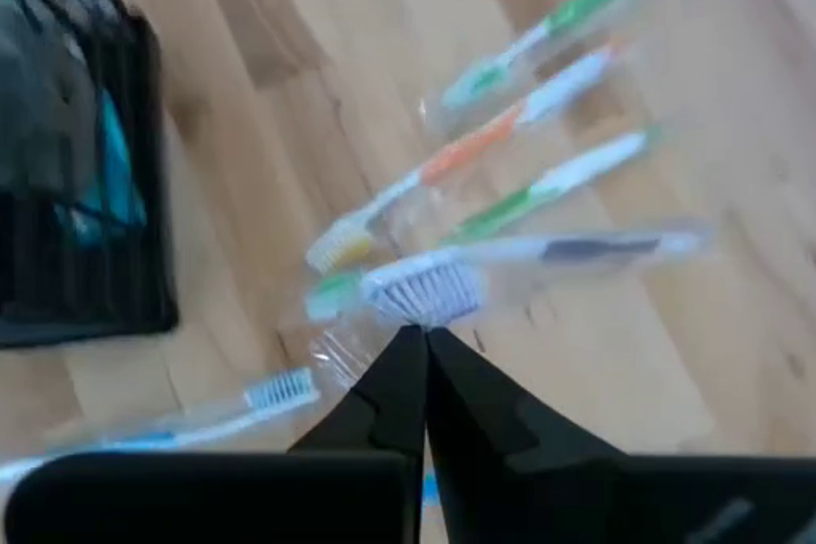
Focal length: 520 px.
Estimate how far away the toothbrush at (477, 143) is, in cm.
25.4
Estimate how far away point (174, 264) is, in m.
0.245
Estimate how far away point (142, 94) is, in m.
0.237
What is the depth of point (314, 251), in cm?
24.5
